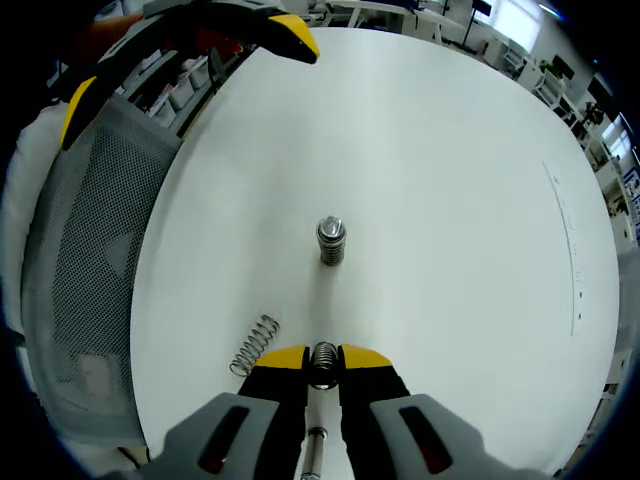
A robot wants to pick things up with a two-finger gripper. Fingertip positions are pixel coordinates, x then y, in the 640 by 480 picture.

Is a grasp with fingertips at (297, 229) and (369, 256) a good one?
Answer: Yes

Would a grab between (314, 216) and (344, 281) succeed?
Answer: Yes

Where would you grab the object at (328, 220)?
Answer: [[302, 247], [360, 245]]

